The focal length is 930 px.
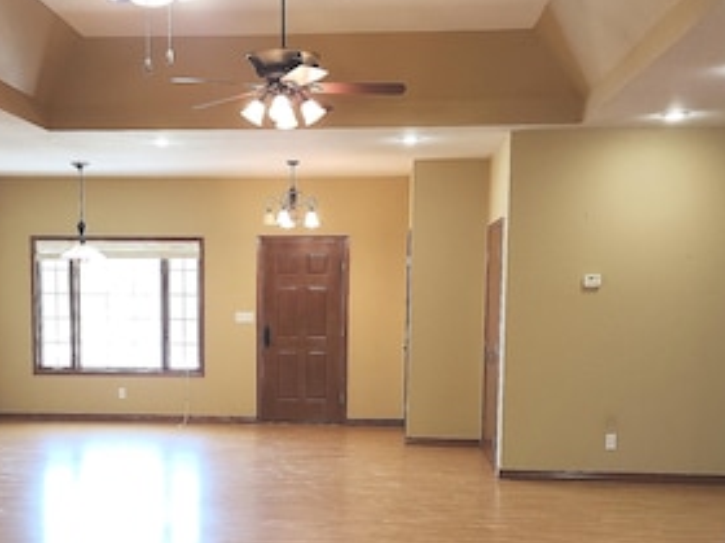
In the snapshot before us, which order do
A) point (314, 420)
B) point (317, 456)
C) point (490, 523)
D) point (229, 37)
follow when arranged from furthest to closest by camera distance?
point (314, 420), point (317, 456), point (229, 37), point (490, 523)

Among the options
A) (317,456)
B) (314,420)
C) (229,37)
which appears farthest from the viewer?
(314,420)

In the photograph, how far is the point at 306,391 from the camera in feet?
33.7

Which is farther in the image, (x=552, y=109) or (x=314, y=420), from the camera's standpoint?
(x=314, y=420)

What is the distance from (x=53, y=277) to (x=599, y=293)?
6124mm

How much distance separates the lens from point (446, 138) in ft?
25.3

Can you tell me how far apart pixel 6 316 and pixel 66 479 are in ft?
12.7

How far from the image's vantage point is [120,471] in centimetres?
734

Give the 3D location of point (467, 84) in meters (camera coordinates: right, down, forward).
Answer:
(0.74, -1.32, 7.08)

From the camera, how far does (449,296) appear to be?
29.1ft

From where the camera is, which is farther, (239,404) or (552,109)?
(239,404)

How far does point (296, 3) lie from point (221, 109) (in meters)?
1.06

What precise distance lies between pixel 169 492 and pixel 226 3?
133 inches

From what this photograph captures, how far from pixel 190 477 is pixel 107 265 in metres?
3.88

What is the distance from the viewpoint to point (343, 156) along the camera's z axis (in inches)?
344

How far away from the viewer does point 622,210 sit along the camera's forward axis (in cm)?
735

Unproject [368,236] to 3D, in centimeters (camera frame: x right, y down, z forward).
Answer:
(5, -35, 1030)

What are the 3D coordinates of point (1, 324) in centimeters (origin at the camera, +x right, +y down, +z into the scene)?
(-408, 60, 1029)

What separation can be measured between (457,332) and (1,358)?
5182mm

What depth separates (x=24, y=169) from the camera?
973 cm

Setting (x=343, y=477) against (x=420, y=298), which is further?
(x=420, y=298)

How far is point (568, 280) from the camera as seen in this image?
7.34 m

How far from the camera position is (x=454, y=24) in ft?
22.6
